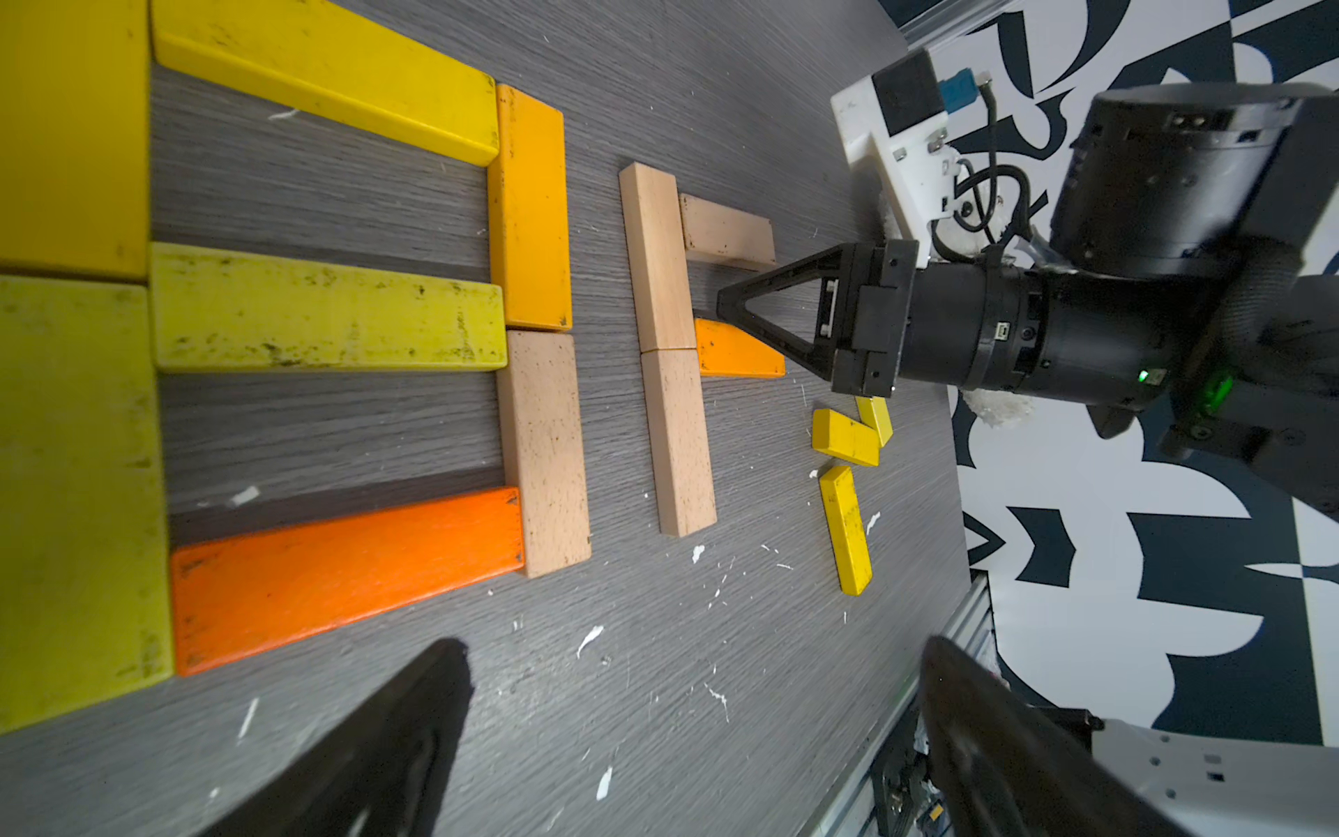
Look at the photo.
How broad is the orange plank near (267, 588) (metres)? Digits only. 0.028
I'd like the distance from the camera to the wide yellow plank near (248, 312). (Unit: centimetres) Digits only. 12.6
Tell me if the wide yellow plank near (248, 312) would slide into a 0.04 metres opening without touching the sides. yes
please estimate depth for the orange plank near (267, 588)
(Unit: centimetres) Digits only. 12.5
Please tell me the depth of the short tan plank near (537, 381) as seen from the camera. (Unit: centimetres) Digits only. 18.6
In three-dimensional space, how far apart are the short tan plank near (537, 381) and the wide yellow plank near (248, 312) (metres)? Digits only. 0.086
